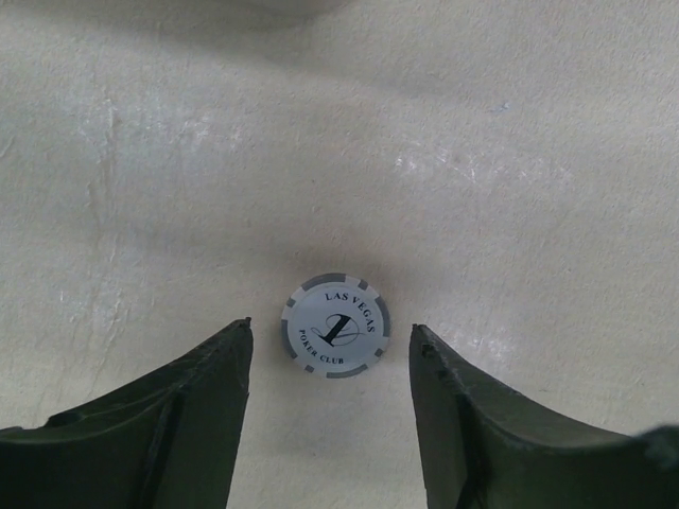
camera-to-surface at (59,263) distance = 16.4 cm
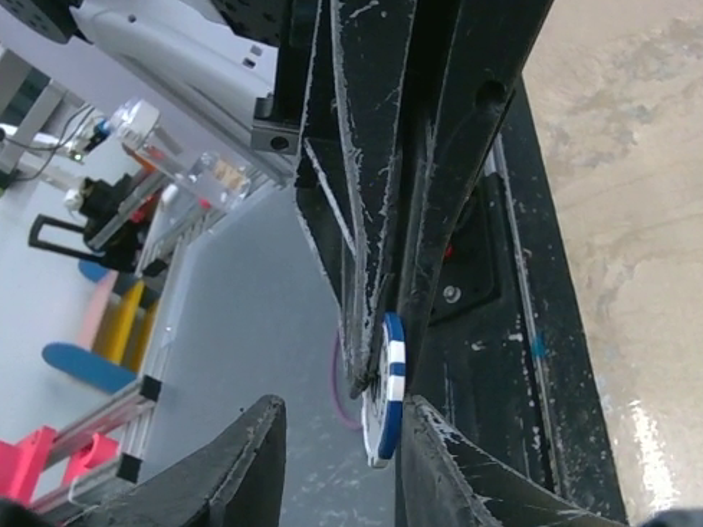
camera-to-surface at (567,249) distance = 43.6 cm
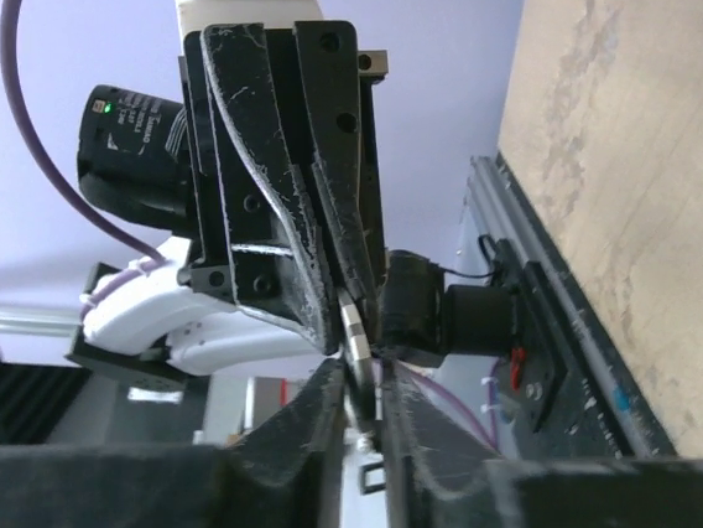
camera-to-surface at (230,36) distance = 18.4 cm
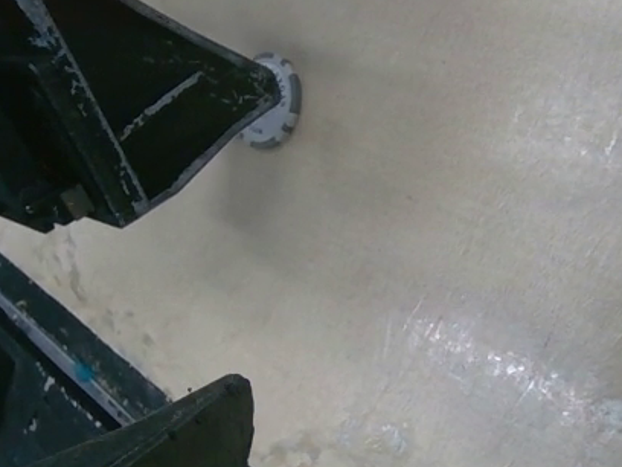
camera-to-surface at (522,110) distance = 21.0 cm
